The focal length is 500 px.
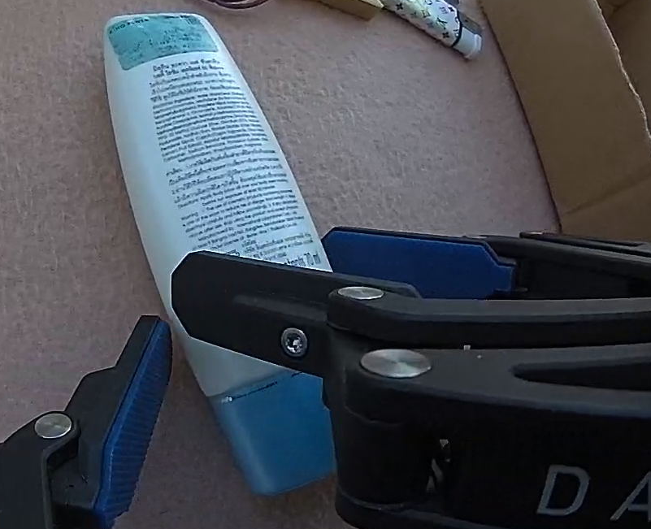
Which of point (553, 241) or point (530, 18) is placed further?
point (530, 18)

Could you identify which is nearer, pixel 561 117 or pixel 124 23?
pixel 124 23

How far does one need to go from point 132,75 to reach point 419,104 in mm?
121

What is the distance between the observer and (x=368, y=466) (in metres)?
0.059

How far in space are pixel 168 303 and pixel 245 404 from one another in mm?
32

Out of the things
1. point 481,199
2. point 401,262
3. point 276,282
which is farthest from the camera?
point 481,199

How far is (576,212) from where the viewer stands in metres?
0.214

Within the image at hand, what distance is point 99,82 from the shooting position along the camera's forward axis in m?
0.138

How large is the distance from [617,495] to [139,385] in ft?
0.269

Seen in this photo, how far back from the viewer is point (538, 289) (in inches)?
4.86

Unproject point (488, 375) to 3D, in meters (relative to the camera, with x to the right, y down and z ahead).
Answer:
(0.019, 0.013, 0.054)

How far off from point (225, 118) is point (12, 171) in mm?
64

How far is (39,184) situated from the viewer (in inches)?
4.89

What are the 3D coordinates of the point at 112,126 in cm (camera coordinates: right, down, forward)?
(-6.4, -4.1, 13.8)

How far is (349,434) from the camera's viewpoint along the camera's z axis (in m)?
0.060

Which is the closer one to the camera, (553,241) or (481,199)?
(553,241)

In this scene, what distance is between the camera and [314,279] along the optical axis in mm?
90

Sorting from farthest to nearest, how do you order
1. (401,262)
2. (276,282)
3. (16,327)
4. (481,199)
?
(481,199), (401,262), (16,327), (276,282)

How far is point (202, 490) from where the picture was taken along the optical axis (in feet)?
0.421

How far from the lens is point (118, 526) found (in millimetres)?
115

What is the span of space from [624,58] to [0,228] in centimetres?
40.0

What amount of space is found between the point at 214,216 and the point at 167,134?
26 mm

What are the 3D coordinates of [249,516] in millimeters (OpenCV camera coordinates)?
(-20, 74, 133)
